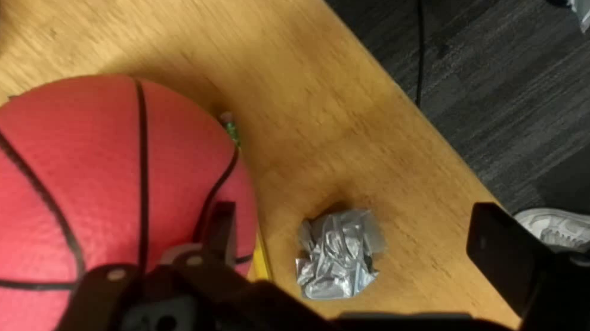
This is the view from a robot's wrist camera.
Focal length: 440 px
distance from camera to the ball located at x=90, y=178?

That's 12.7 centimeters.

depth from camera for the spot at x=330, y=38

The depth is 21.0 centimeters.

More than 40 centimeters between the camera and the spot at x=383, y=153? Yes or no?

No

Of the spot at x=556, y=115 and the spot at x=157, y=31, which is a longer way from the camera?

Farther: the spot at x=556, y=115

Please determine whether the spot at x=73, y=244 is closer to the camera than the spot at x=265, y=100. Yes or no?

Yes

